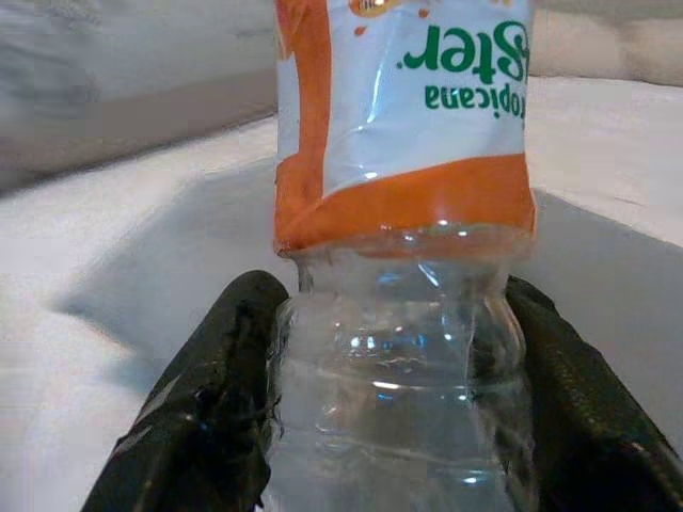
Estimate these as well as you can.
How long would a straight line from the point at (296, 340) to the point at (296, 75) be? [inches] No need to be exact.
~2 inches
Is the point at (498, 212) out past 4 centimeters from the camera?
Yep
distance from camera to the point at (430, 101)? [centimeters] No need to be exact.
7 centimeters or so.
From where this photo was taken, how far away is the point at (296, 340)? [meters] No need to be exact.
It's about 0.08 meters away.
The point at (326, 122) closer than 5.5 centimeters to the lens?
Nope
